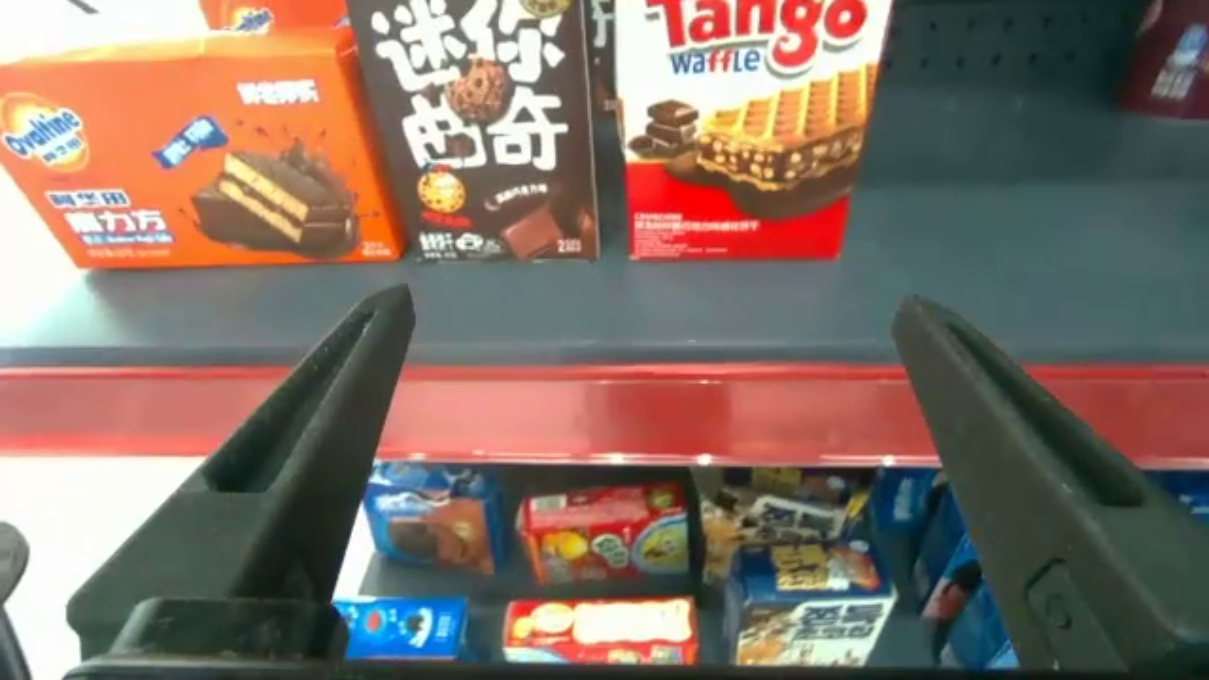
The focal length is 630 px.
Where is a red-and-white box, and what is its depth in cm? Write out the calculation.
Location: (745, 72)
Edges: (622, 129), (864, 129)
Apparent span = 864 − 622 = 242 px
Real span ≈ 9.6 cm
Depth = focal length × real span / apparent span = 630 × 9.6 / 242 = 25.0 cm
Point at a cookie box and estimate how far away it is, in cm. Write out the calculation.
Location: (560, 631)
Edges: (503, 630), (696, 630)
Apparent span = 696 − 503 = 193 px
Real span ≈ 14.9 cm
Depth = focal length × real span / apparent span = 630 × 14.9 / 193 = 48.6 cm
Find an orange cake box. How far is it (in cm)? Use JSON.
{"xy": [191, 161], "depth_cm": 28.1}
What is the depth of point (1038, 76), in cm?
44.1
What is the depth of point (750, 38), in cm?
22.7
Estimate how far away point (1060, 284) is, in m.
0.269
